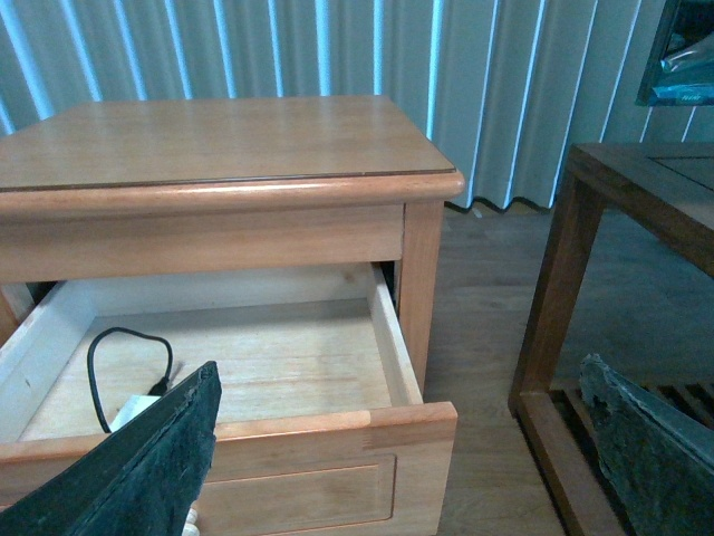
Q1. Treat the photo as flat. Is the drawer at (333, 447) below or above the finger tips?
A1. below

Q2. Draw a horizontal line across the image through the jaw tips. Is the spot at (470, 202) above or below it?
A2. above

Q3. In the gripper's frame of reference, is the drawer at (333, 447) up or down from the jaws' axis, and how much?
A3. 16.1 centimeters down

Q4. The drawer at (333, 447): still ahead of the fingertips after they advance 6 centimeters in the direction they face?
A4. yes

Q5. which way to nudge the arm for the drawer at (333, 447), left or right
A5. left

